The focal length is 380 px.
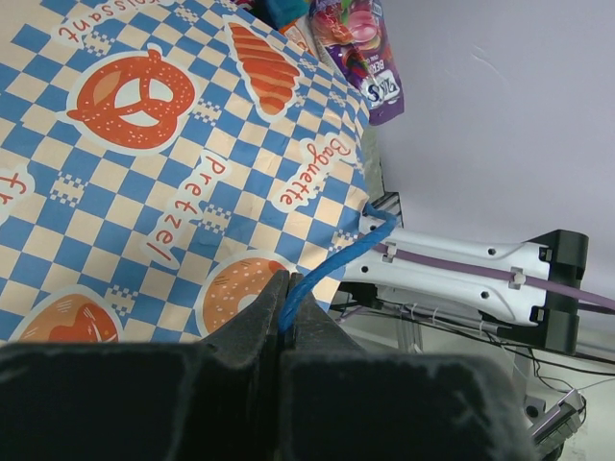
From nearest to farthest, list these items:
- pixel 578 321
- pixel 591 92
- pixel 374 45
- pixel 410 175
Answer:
pixel 578 321 → pixel 374 45 → pixel 591 92 → pixel 410 175

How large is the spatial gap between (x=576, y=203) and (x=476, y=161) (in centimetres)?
18.5

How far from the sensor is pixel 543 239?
0.296 meters

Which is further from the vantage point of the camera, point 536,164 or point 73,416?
point 536,164

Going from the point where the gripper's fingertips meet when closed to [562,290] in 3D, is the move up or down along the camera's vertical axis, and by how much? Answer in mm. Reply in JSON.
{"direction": "down", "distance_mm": 24}

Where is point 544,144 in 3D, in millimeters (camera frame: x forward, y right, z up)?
(649, 415, 155)

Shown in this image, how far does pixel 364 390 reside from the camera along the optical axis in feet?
0.106

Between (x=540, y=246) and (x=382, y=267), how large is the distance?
12.1 cm

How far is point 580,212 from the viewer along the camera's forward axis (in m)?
0.665

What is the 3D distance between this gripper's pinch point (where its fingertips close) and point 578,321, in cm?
24.1

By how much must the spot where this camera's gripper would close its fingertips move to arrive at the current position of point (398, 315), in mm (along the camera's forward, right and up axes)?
(789, 228, -187)

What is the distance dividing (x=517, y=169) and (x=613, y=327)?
395 millimetres

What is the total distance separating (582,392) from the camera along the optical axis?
87.6cm

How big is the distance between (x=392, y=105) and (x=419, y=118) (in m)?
0.320

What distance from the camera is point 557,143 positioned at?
2.087ft

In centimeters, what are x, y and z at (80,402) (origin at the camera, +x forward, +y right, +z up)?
(3.2, -1.9, -1.4)

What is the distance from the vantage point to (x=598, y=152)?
0.610 meters

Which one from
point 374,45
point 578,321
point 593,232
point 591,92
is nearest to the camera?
point 578,321

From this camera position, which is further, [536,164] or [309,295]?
[536,164]

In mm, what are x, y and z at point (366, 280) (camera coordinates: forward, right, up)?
(304, 49, -39)

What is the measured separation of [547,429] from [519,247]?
21.33 inches

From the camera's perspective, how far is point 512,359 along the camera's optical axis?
0.816 m

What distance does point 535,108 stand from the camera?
0.632 meters

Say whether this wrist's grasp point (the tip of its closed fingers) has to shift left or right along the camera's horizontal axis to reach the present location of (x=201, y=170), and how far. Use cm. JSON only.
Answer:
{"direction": "left", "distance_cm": 5.5}

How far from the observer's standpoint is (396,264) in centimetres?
29.9

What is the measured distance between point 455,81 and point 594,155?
0.263 meters

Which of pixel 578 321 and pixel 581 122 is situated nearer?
pixel 578 321
